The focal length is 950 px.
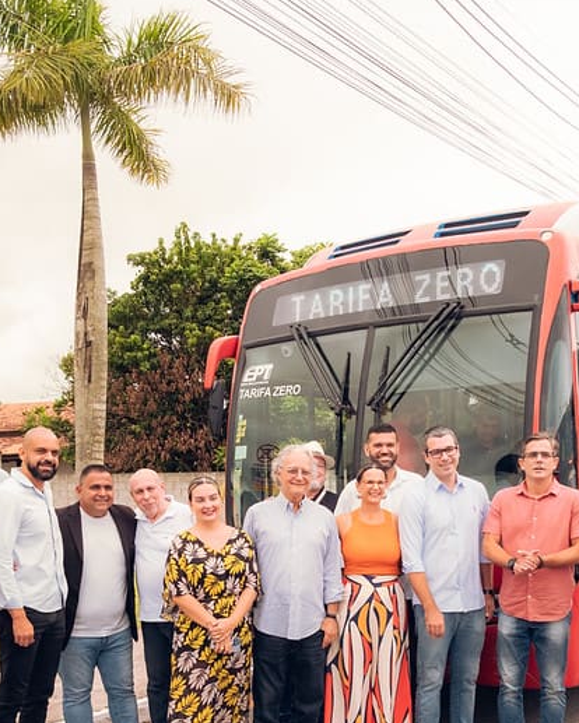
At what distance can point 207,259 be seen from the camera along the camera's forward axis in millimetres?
25103

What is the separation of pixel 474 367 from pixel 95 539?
255 centimetres

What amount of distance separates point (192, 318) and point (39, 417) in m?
6.78

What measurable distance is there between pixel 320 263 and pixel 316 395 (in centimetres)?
117

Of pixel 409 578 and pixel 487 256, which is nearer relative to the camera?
pixel 409 578

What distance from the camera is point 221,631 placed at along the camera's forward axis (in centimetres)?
474

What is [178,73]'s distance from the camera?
45.6ft

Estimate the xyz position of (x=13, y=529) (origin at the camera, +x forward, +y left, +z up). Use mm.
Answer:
(4808, 1416, -860)

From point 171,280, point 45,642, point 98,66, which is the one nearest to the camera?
point 45,642

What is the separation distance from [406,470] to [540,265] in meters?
1.53

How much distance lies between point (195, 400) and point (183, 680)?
19.5 meters

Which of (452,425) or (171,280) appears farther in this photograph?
(171,280)

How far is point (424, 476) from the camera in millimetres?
5994

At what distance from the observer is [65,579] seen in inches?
198

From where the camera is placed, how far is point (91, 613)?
16.8 ft

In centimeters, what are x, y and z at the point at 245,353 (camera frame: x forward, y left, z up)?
(727, 34, 6)

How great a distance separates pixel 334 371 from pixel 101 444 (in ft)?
26.8

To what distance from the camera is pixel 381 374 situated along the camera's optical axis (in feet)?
20.7

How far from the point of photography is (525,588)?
5.14m

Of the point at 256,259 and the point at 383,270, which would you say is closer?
the point at 383,270

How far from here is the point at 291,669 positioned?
5.12 meters

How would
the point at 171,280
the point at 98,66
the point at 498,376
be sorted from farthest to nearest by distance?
1. the point at 171,280
2. the point at 98,66
3. the point at 498,376

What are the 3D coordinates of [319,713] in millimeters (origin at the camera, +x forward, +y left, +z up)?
(5162, -167, -1960)
